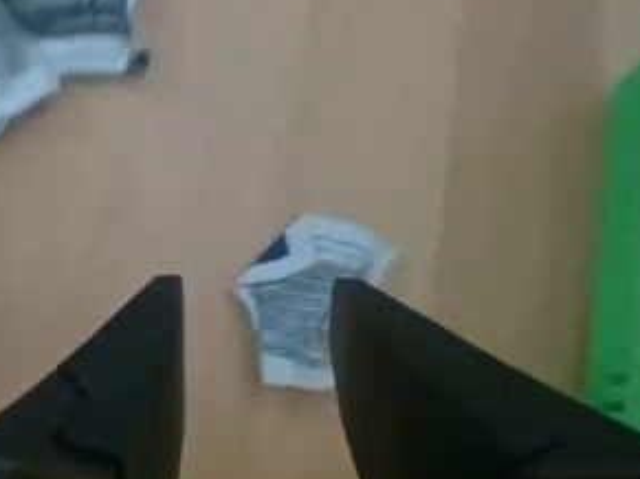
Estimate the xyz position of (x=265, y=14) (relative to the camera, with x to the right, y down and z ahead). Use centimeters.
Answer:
(-1.6, -6.6, 20.6)

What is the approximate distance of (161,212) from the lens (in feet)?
0.613

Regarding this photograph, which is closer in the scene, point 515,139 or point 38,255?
point 38,255

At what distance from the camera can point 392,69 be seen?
220mm

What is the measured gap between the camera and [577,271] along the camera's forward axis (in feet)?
0.765

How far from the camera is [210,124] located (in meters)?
0.195

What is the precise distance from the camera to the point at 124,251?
0.182 m

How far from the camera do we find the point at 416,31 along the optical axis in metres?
0.225

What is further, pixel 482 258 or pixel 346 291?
pixel 482 258

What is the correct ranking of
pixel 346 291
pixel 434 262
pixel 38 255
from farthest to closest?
1. pixel 434 262
2. pixel 38 255
3. pixel 346 291

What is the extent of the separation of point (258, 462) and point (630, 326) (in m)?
0.104

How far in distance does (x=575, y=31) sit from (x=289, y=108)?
105 mm

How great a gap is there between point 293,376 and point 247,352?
0.013m

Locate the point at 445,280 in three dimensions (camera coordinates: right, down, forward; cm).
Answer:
(3.5, 1.1, 21.6)

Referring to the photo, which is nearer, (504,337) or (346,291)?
(346,291)

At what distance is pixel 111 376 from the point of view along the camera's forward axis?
71 mm

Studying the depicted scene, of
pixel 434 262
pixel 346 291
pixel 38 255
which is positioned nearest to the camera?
pixel 346 291

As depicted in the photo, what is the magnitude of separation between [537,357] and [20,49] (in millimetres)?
169

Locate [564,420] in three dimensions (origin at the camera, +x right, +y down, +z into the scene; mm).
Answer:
(21, 16, 68)

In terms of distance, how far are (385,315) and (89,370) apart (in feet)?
0.124

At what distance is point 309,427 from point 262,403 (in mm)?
14

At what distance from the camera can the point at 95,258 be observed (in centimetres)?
17.8

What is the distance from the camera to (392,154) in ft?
0.707
